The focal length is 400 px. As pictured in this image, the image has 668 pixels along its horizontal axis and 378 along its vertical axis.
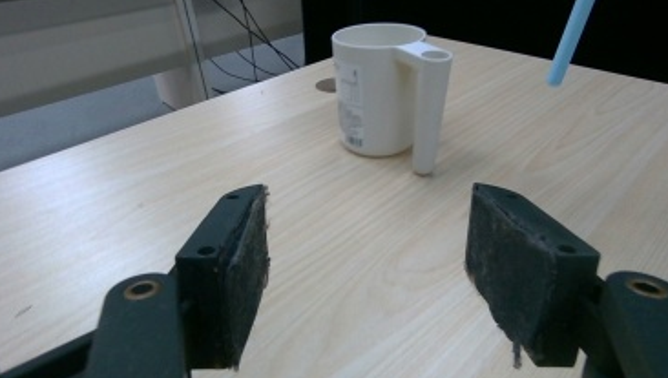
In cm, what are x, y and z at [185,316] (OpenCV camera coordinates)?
(-2.6, 2.2, 6.9)

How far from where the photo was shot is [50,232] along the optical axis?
29.0 cm

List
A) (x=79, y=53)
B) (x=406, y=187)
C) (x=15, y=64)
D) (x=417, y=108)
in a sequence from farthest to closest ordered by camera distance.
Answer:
1. (x=79, y=53)
2. (x=15, y=64)
3. (x=406, y=187)
4. (x=417, y=108)

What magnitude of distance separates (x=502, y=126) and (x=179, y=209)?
0.30 metres

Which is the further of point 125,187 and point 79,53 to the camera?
point 79,53

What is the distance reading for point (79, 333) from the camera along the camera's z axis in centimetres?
21.9

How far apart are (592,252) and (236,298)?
65 millimetres

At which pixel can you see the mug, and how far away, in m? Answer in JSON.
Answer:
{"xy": [380, 88], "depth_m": 0.304}

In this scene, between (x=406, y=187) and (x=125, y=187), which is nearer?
(x=406, y=187)

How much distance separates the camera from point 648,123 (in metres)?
0.37

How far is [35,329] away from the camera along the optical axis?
222 millimetres

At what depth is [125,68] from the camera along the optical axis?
1.36 meters

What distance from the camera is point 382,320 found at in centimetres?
21.6

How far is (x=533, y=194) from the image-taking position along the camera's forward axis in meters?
0.30

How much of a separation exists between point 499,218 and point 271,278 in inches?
7.09

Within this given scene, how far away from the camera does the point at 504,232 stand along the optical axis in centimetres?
8.5

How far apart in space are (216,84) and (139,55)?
671mm

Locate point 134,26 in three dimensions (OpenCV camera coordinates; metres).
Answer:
(-0.673, -0.547, 1.325)
